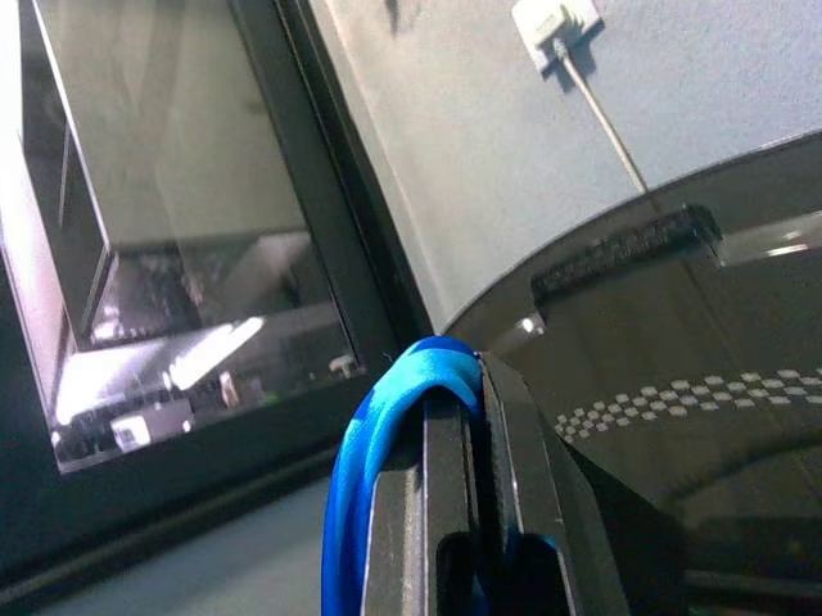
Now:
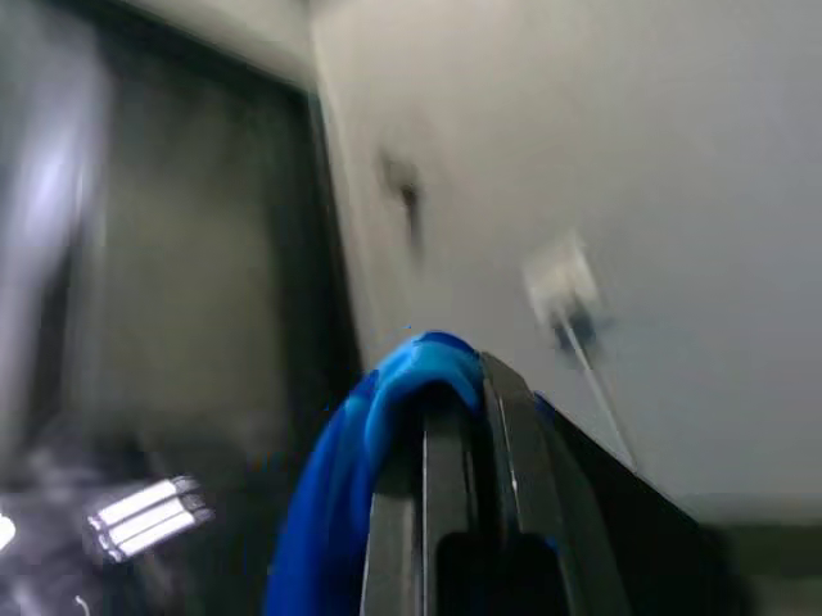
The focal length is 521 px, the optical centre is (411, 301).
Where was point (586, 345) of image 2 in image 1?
[575, 58]
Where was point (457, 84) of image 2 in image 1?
out of view
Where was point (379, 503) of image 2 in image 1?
on the gripper
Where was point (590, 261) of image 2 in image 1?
out of view
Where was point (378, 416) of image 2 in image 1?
on the gripper
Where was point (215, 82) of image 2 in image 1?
out of view
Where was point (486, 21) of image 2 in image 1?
out of view
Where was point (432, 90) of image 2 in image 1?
out of view
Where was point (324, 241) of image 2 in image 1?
[294, 22]
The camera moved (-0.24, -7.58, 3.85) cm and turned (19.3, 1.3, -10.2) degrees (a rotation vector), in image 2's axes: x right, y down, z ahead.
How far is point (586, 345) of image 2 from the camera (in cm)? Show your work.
Same point in image 1: (575, 58)
Lens distortion: small
Without the rotation = (575, 58) rotated by (-19.3, -1.3, 10.2) degrees = (571, 277)
Parallax in y = 277 − 345 = -68 px
Pixels from centre = 277 − 301 = -24 px
Depth = (focal length × move down − pixels from centre × move ahead) ÷ parallax = (521 × (-7.58) − (-24) × 3.85) ÷ (-68) = (-3949.18 − (-92.4)) ÷ (-68) = -3856.78 ÷ (-68) = 56.7 cm
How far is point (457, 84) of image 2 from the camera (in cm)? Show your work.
Same point in image 1: out of view, so can't triangulate
Depth by eye ≈ 79.9 cm
